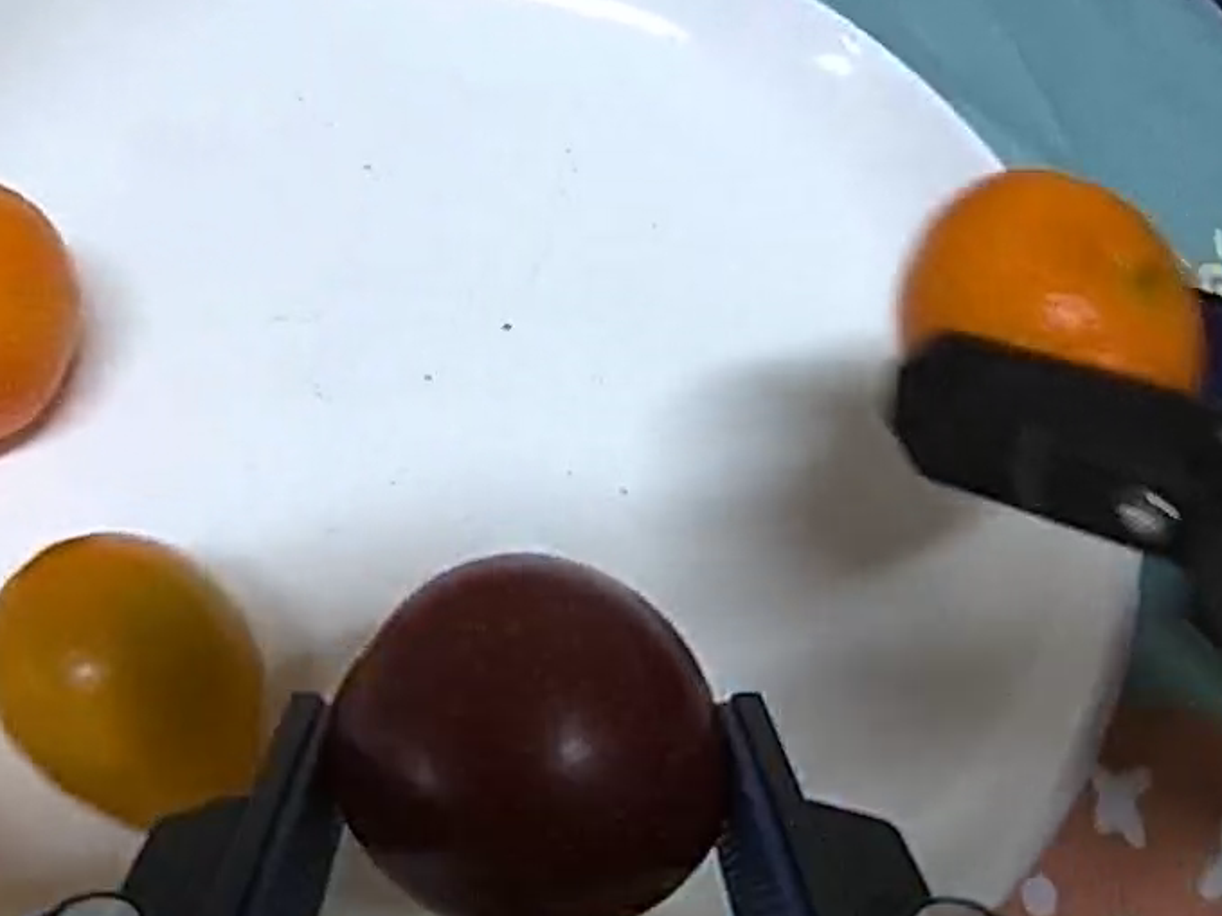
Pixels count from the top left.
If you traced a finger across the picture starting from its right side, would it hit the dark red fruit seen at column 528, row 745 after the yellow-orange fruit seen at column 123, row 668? no
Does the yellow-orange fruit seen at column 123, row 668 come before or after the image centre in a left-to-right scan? before
